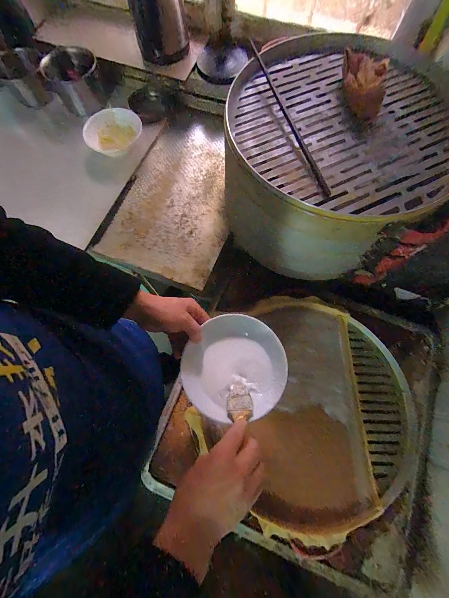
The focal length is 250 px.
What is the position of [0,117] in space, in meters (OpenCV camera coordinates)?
(-0.795, -0.645, 0.892)

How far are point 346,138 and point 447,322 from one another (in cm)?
55.1

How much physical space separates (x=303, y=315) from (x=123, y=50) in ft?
3.769

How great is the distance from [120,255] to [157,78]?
59.0 centimetres

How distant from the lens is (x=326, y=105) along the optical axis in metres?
0.519

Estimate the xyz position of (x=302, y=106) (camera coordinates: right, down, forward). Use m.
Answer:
(0.159, -0.395, 0.516)

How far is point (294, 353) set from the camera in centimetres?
61.3

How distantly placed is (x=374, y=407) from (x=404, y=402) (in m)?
0.069

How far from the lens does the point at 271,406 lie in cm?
42.5

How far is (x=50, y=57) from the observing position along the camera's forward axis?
2.486ft

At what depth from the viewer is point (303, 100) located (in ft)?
1.711

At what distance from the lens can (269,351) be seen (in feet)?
1.501

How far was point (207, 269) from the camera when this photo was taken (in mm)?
657

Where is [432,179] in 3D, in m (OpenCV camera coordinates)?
(0.382, -0.219, 0.460)

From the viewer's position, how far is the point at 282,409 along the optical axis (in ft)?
1.827

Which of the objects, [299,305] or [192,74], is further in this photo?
[192,74]

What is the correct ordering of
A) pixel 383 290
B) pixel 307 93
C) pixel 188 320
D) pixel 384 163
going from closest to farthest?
pixel 188 320, pixel 384 163, pixel 307 93, pixel 383 290

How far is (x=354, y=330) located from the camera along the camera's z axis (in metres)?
0.633

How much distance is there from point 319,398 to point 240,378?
23.7 cm

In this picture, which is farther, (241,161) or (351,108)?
(351,108)

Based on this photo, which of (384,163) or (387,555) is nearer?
(384,163)

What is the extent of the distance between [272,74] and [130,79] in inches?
21.14

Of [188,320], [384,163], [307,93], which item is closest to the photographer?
[188,320]
